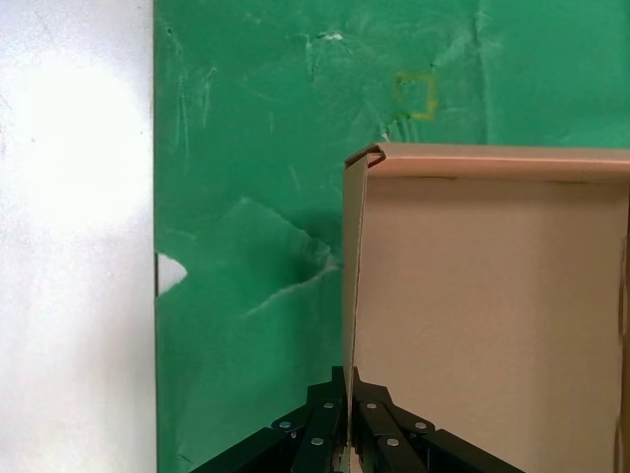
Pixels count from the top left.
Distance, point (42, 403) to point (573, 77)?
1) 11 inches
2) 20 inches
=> 2)
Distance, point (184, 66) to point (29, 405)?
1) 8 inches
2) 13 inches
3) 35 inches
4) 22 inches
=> 1)
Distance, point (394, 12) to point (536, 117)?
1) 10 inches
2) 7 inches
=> 2)
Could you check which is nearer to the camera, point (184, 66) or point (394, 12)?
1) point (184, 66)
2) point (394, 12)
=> 1)
